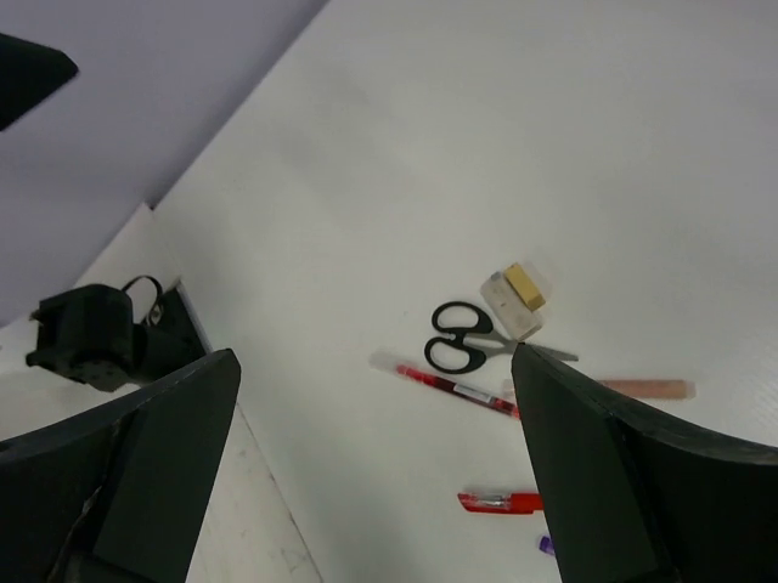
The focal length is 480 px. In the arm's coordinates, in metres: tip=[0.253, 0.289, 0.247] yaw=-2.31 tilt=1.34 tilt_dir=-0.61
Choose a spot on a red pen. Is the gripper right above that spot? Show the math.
Red pen: at (382, 361)
Going straight down, the gripper lands at: (541, 442)
Error right in the image ~ -0.121 m
Error up in the image ~ 0.075 m
Image right, in the arm's axes = (cos(yaw), sin(yaw)) = (cos(-2.31), sin(-2.31)) = (-0.674, -0.739)
Image up, in the arm's axes = (-sin(yaw), cos(yaw)) = (0.739, -0.674)
Move = error right * image right + error up * image up = -0.121 * (-0.674, -0.739) + 0.075 * (0.739, -0.674) = (0.137, 0.039) m
New position = tip + move = (0.253, 0.289) + (0.137, 0.039) = (0.390, 0.328) m
Length of the move = sqrt(0.137**2 + 0.039**2) = 0.142 m
Lined up (within 0.02 m)? 0.142 >= 0.02, so no
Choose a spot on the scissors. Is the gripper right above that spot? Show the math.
Scissors: at (481, 330)
Going straight down, the gripper lands at: (541, 442)
Error right in the image ~ -0.033 m
Error up in the image ~ 0.085 m
Image right, in the arm's axes = (cos(yaw), sin(yaw)) = (cos(-2.31), sin(-2.31)) = (-0.674, -0.739)
Image up, in the arm's axes = (-sin(yaw), cos(yaw)) = (0.739, -0.674)
Move = error right * image right + error up * image up = -0.033 * (-0.674, -0.739) + 0.085 * (0.739, -0.674) = (0.085, -0.033) m
New position = tip + move = (0.253, 0.289) + (0.085, -0.033) = (0.338, 0.256) m
Length of the move = sqrt(0.085**2 + (-0.033)**2) = 0.091 m
Lined up (within 0.02 m)? 0.091 >= 0.02, so no
